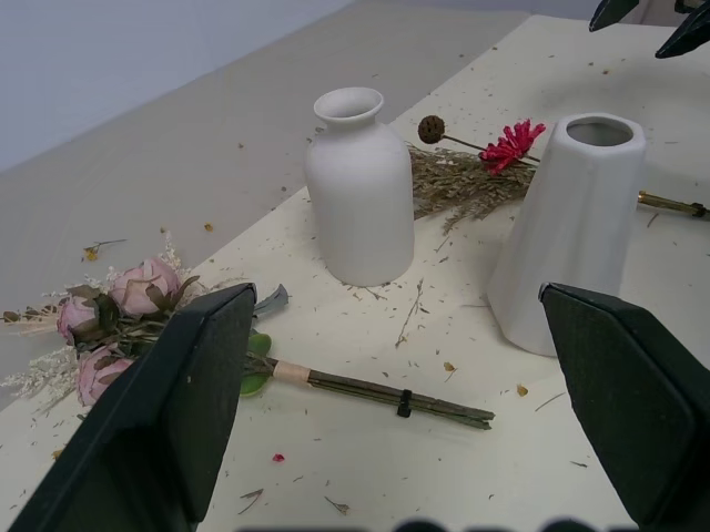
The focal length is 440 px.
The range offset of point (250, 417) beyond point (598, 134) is 6.0cm.
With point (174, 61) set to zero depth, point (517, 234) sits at -43.1cm.
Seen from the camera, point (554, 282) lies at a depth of 23.9cm.
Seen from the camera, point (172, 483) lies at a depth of 6.4cm.
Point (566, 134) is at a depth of 20.5cm.
